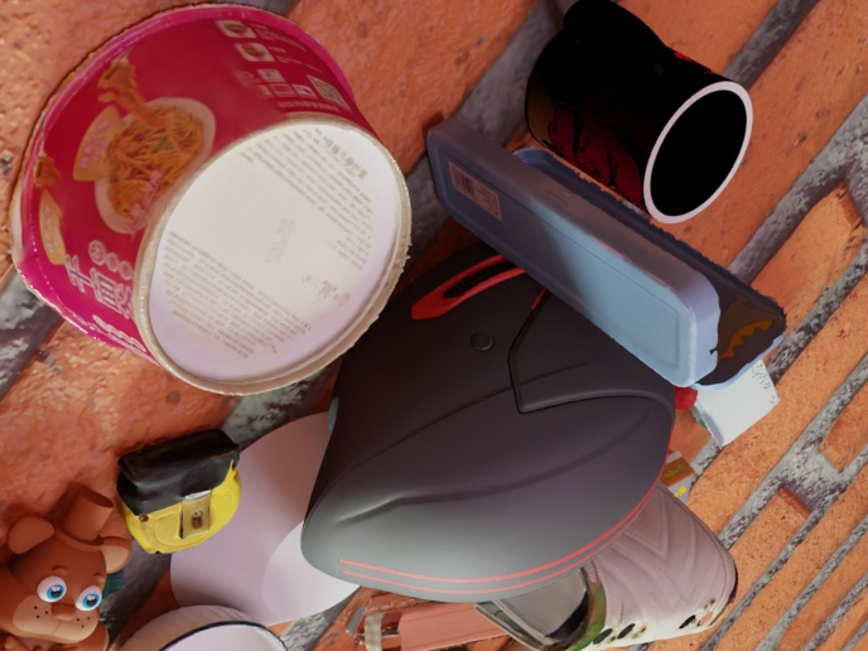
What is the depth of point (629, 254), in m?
0.55
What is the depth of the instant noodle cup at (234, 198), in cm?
52.9
